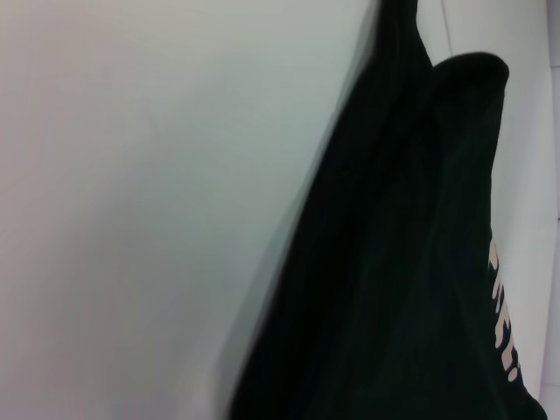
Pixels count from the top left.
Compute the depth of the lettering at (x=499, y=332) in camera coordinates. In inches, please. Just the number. 16.7
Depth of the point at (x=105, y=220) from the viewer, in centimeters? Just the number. 11.4
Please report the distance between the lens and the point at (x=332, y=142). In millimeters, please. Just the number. 208
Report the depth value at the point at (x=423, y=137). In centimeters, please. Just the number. 23.0
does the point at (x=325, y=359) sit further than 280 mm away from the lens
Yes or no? No
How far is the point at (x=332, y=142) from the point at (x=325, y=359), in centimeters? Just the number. 8.4
